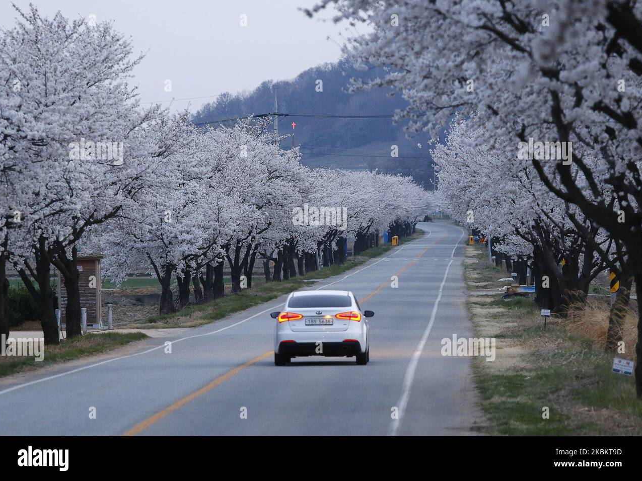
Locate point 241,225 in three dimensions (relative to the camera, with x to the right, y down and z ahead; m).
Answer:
(-4.12, -0.80, 48.56)

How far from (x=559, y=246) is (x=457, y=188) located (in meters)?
15.5

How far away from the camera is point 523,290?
44669 mm

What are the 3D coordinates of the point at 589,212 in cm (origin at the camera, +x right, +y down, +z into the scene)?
(336, -35, 1169)

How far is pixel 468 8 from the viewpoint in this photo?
868 centimetres

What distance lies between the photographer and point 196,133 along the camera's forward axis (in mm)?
49897

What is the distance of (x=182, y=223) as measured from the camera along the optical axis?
39929 mm

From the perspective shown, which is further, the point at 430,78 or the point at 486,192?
the point at 486,192

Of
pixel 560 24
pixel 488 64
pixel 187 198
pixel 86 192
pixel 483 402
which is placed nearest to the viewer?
pixel 560 24

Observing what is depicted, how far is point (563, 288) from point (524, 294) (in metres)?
17.1

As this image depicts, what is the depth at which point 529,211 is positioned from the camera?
82.5ft

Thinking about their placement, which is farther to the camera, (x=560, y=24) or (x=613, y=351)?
(x=613, y=351)

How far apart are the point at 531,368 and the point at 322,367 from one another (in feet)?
13.6

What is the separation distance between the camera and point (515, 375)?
55.1 feet

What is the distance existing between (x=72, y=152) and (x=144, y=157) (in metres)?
5.58

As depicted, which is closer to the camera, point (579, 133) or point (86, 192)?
point (579, 133)

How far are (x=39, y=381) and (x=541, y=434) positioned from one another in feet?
34.2

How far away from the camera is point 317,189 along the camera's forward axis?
72812mm

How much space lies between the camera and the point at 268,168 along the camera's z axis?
56.7 m

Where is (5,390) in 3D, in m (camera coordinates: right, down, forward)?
(-5.46, 2.59, 16.12)

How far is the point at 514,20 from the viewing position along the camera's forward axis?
9.97m

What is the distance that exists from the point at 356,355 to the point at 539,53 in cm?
1219

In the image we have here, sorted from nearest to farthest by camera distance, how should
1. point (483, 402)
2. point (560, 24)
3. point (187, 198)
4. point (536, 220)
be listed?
point (560, 24) < point (483, 402) < point (536, 220) < point (187, 198)
